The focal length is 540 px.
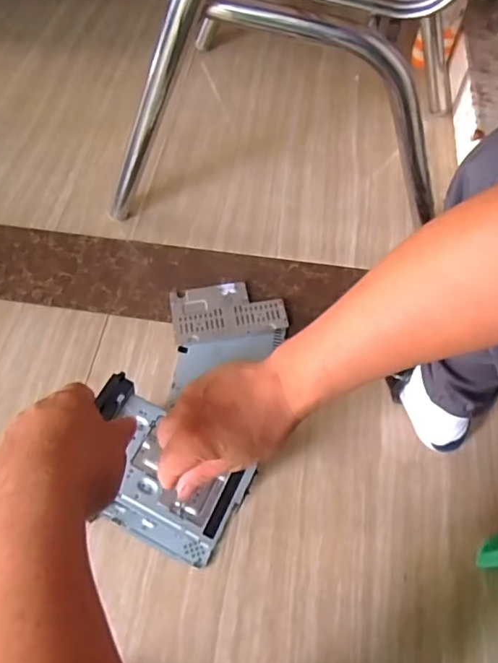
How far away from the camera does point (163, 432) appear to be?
1.410ft

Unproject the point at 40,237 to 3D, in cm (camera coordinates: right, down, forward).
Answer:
(-37.5, -17.0, 94.3)

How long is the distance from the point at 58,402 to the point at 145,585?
0.453m

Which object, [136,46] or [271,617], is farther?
[136,46]

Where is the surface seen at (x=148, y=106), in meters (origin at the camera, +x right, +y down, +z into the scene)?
(-0.138, -0.308, 0.706)

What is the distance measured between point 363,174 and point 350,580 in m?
0.730

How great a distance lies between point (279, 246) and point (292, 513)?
438mm

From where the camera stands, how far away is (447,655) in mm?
670

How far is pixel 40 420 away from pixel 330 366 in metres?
0.189

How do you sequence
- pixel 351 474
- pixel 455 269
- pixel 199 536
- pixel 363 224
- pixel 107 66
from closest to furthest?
pixel 455 269
pixel 199 536
pixel 351 474
pixel 363 224
pixel 107 66

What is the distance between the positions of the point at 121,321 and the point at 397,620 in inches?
21.56

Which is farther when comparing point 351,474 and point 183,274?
point 183,274

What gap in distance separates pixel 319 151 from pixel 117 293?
0.503 m

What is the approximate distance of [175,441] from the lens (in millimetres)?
405

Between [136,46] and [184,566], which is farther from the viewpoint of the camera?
[136,46]

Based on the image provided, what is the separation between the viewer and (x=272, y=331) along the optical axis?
2.800 ft

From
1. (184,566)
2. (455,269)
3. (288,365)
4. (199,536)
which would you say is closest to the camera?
(455,269)

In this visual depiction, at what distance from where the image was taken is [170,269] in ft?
2.979

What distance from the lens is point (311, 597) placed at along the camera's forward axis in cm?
69.3

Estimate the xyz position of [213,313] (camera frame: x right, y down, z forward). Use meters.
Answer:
(-0.058, -0.033, 0.865)

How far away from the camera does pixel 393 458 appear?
79.2 cm

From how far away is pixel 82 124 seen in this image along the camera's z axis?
1.054 meters

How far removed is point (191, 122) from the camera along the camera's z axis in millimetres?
1106
